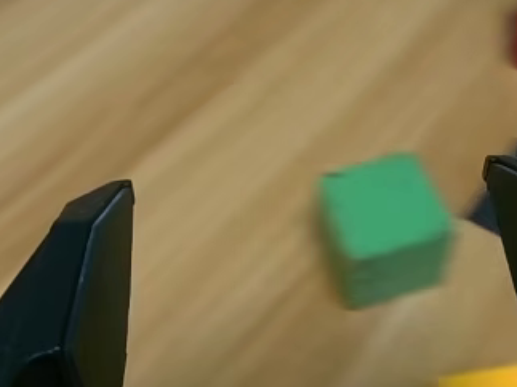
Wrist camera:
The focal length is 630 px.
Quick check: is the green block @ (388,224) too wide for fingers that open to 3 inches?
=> No
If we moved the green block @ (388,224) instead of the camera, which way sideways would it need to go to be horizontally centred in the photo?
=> left
